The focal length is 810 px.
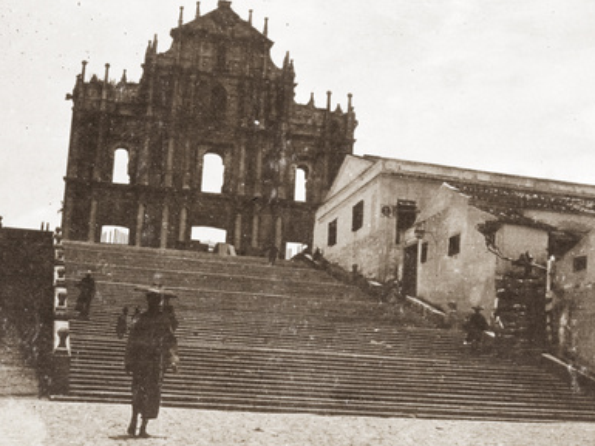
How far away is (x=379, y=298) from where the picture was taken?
79.2 feet

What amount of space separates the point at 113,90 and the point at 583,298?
30.4m

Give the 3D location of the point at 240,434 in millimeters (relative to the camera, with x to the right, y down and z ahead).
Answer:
(-650, 2415, 9329)

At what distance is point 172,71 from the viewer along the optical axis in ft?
136

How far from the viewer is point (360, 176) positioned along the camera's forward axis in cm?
3034

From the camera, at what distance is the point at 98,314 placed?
55.0ft

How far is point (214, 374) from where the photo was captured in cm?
1354

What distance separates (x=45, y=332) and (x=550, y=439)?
9.45 meters

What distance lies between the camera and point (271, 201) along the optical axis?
135 ft

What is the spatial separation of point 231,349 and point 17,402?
4376 millimetres

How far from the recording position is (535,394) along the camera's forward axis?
576 inches

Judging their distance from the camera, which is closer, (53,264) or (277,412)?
(277,412)

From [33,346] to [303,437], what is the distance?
10.4 m

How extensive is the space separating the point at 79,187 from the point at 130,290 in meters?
21.3

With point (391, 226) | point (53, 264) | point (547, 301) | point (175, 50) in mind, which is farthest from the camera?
point (175, 50)

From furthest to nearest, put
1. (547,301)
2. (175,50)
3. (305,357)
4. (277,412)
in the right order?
(175,50) > (547,301) > (305,357) > (277,412)

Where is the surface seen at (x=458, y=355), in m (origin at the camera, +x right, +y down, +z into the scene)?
(3.36, 2.78, 16.94)

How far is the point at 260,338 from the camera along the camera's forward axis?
53.7ft

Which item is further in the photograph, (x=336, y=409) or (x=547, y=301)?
(x=547, y=301)

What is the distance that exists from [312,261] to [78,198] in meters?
14.1

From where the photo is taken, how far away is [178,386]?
42.1ft

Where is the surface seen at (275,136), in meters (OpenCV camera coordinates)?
(-1.12, -4.49, 42.25)

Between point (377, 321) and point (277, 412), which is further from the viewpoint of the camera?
point (377, 321)
